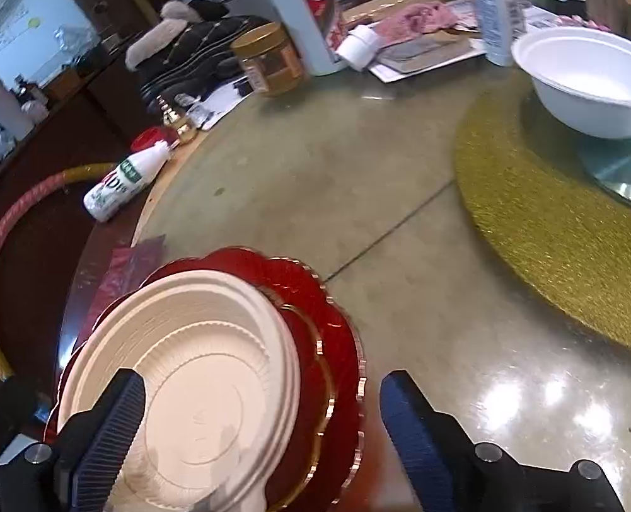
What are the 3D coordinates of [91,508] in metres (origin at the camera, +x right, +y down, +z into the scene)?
(-0.050, 0.059, 0.065)

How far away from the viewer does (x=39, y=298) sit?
91.9 centimetres

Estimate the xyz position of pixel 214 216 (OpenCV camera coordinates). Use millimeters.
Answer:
(-104, -41, 392)

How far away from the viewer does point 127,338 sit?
0.712 ft

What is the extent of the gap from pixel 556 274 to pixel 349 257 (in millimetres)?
155

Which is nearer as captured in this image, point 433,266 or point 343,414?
point 343,414

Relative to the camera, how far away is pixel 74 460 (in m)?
0.07

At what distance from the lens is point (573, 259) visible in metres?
0.21

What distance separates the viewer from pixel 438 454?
3.13 inches

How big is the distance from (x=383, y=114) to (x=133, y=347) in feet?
1.11

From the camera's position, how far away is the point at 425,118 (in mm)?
374

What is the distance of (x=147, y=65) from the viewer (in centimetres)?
54.6

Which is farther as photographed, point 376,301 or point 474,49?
point 474,49

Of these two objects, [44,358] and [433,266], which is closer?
[433,266]

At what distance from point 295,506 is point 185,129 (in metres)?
0.53

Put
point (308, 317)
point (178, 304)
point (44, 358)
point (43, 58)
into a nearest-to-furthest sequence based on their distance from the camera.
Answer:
point (308, 317) → point (178, 304) → point (44, 358) → point (43, 58)

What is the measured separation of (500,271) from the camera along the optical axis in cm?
24.7

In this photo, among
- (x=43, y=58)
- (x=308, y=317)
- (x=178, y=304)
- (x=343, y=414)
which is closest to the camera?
(x=343, y=414)

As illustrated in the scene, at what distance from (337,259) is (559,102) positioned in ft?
0.72

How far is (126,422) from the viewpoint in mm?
94

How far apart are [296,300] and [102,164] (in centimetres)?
112.6

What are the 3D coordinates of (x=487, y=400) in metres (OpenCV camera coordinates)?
(0.103, 0.082, 0.200)

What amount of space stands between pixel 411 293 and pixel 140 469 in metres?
0.21
